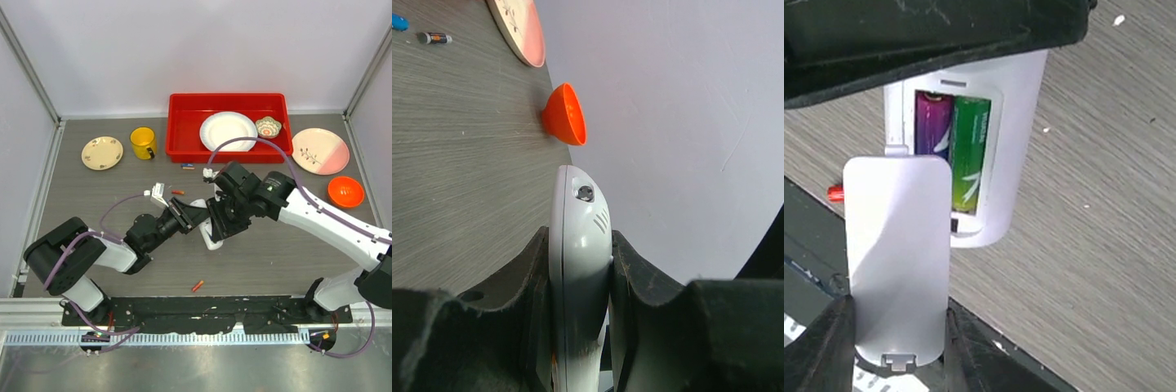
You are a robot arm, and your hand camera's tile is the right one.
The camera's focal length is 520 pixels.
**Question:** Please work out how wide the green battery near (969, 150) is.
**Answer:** 0.4 in.

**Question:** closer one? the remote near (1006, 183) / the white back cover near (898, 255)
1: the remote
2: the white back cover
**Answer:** 2: the white back cover

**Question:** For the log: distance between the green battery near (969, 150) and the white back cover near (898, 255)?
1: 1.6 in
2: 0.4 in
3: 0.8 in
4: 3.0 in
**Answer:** 1: 1.6 in

